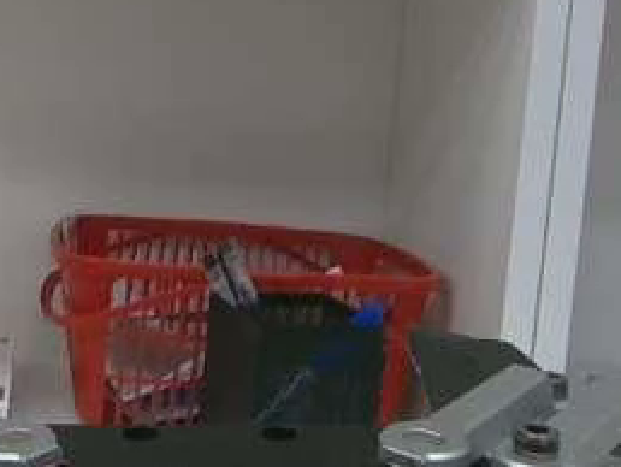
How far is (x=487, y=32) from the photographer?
0.582 metres

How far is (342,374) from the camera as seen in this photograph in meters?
0.500

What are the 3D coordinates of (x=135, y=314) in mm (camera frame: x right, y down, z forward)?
(-103, 47, 554)

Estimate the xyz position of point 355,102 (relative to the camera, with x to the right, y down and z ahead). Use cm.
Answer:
(3.3, -10.4, 75.1)

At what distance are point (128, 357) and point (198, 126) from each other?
22.7 cm

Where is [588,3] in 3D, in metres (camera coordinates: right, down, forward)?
(0.146, -0.124, 0.522)

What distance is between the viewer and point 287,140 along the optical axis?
0.745 m

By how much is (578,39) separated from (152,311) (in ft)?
0.922

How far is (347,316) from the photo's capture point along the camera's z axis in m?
0.540

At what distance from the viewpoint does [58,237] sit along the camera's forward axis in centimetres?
60.1

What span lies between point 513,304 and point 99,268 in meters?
0.231

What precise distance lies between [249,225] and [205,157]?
0.063 metres

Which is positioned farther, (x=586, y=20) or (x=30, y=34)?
(x=30, y=34)

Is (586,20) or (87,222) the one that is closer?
(586,20)

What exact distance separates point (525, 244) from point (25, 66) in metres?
0.389

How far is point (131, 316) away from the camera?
554 millimetres

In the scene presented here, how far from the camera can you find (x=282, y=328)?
483mm

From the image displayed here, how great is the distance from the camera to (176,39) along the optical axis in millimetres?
714

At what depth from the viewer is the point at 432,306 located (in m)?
0.654

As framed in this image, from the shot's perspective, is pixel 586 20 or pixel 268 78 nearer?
pixel 586 20

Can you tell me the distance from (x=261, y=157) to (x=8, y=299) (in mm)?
228
